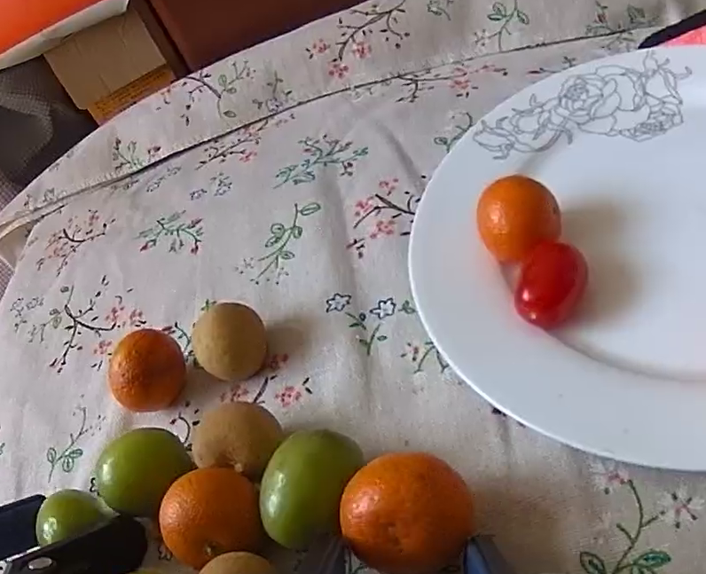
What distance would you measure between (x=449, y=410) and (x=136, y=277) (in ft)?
0.615

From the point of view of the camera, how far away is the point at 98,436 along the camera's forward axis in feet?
0.821

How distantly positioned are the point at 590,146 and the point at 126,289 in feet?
0.727

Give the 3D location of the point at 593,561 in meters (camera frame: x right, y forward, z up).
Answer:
(0.060, 0.146, -0.067)

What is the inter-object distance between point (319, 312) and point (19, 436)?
15.4 cm

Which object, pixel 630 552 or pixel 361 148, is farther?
pixel 361 148

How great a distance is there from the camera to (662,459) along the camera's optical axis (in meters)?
0.143

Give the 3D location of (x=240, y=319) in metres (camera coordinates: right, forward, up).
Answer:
(-0.040, 0.232, -0.011)

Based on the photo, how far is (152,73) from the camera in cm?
55.2

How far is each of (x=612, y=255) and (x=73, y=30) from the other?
457mm

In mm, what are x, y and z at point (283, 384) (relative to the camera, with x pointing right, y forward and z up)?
(-24, 228, -34)

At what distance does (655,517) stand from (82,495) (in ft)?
0.585

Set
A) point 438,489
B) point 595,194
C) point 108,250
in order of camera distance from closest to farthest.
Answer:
point 438,489
point 595,194
point 108,250

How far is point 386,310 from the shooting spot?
0.235 m

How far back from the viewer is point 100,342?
0.293 meters

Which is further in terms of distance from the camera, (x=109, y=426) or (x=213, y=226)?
(x=213, y=226)

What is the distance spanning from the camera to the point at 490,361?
0.187m

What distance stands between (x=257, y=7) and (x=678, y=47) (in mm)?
249

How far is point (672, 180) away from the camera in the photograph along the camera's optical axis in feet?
0.718

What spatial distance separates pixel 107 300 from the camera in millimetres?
314

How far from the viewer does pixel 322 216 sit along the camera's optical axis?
28.4cm

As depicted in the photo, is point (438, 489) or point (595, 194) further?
point (595, 194)

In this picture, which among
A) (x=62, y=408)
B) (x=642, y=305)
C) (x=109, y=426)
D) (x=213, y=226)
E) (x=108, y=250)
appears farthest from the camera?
(x=108, y=250)
